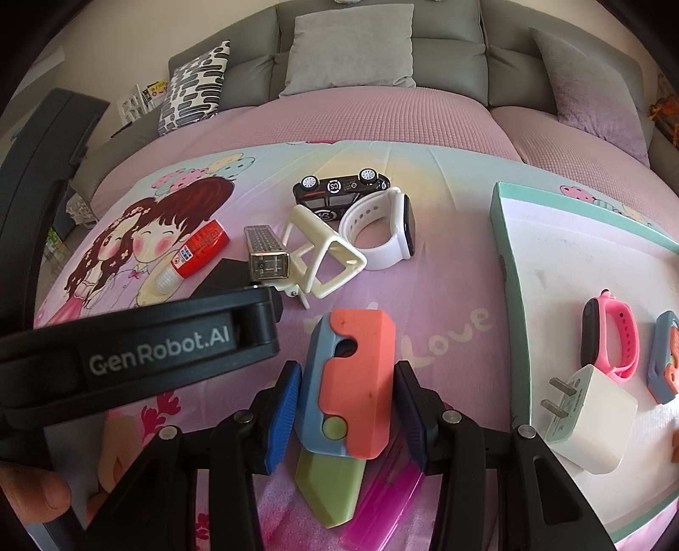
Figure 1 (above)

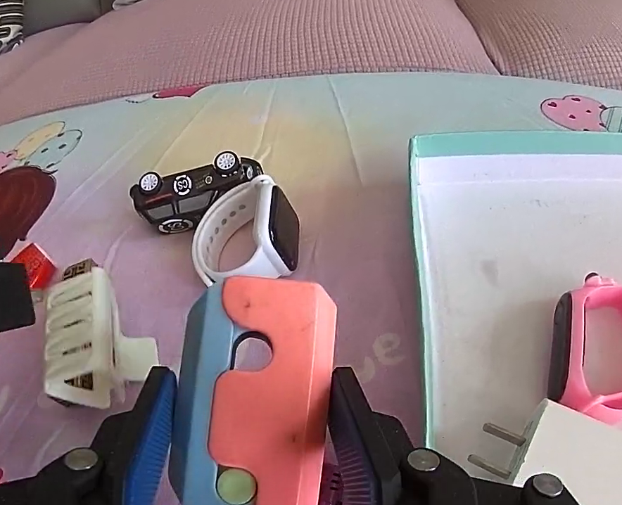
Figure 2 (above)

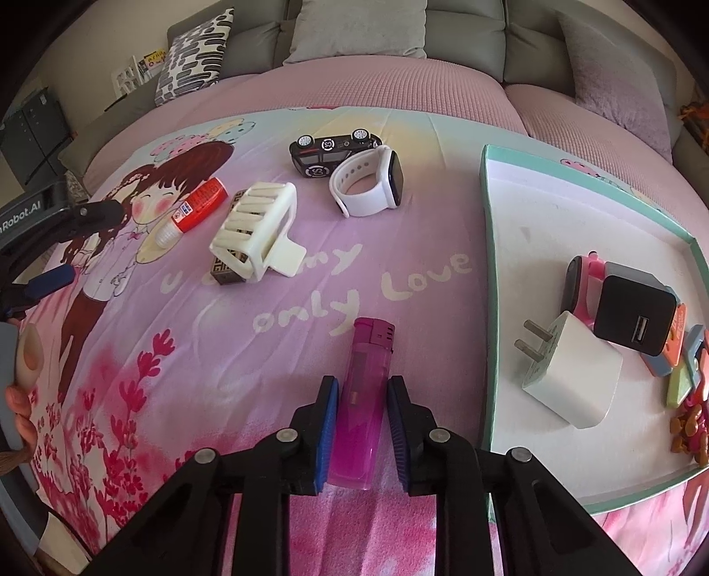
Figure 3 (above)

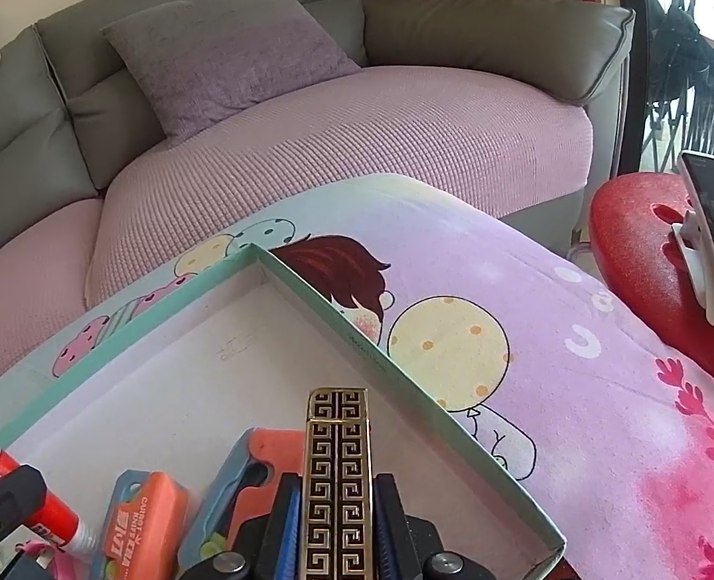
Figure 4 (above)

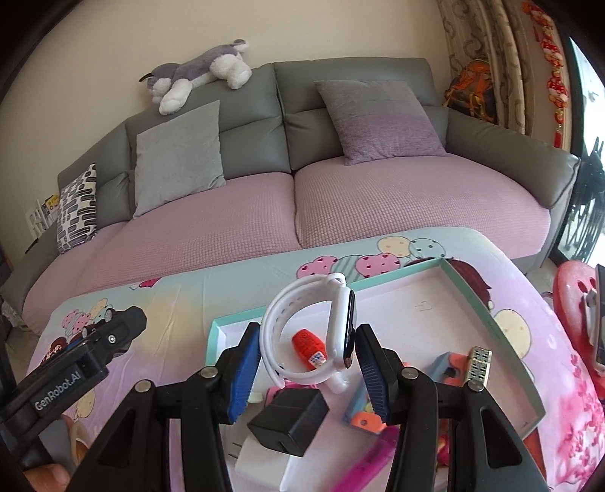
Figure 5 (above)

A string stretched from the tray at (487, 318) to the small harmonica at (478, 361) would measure 67 mm.
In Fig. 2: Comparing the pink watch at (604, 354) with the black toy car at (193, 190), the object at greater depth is the black toy car.
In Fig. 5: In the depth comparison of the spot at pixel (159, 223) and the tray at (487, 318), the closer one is the tray at (487, 318).
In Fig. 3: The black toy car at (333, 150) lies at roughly 181 mm from the camera.
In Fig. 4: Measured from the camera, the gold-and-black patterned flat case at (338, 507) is 94 mm away.
